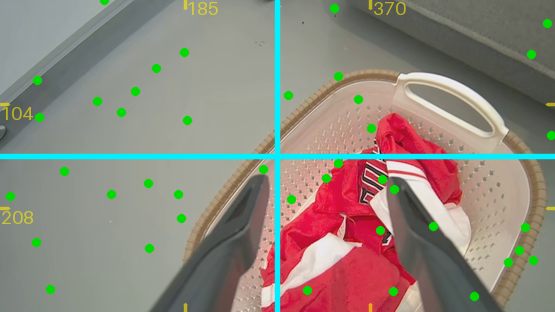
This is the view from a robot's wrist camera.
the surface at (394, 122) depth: 0.312 metres.
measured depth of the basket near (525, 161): 0.225 metres.
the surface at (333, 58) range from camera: 0.519 metres.
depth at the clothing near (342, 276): 0.257 metres.
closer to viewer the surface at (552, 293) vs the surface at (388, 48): The surface at (552, 293).
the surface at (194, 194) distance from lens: 0.471 metres.
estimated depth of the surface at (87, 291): 0.449 metres.
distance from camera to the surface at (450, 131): 0.286 metres.
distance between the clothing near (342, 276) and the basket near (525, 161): 0.191 metres.
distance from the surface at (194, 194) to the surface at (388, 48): 0.406 metres.
